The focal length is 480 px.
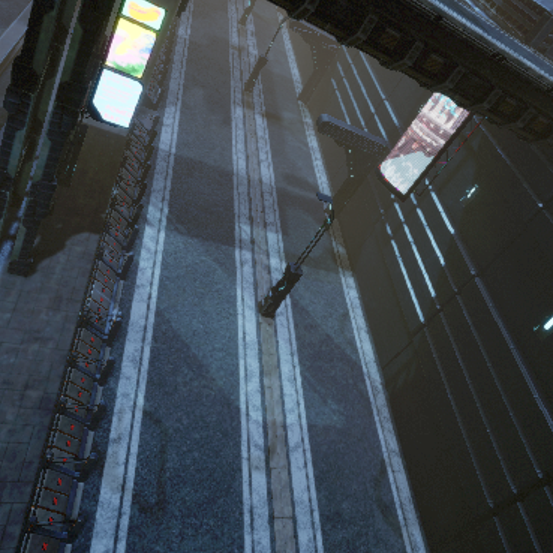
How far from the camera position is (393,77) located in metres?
23.0

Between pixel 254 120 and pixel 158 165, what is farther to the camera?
pixel 254 120

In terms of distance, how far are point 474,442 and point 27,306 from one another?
1321 centimetres

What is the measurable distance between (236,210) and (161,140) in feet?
16.2

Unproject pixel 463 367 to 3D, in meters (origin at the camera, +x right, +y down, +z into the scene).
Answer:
(5.96, 2.84, 14.97)

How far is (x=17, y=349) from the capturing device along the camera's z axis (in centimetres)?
1401

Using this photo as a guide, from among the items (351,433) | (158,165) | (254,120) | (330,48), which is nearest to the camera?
(351,433)

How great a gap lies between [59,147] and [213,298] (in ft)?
24.6

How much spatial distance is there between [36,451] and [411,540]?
1055cm

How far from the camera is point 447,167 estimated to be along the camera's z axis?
58.2ft

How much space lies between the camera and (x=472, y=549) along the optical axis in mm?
13798

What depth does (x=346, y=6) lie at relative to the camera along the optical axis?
9.44 meters

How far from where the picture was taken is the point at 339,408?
1717cm

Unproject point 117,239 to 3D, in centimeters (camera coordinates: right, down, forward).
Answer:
(-512, -139, 1695)

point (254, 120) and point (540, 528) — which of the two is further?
point (254, 120)

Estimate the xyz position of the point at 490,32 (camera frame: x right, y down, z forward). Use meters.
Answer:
(5.51, -6.30, 10.94)

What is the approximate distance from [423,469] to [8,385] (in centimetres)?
1209

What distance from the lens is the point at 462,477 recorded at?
14275 millimetres

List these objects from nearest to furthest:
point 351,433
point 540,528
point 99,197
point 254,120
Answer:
point 540,528
point 351,433
point 99,197
point 254,120

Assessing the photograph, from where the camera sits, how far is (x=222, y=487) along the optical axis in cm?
1395

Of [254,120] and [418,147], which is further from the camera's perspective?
[254,120]

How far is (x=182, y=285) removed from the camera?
17631mm

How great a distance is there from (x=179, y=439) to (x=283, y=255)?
9.05 meters
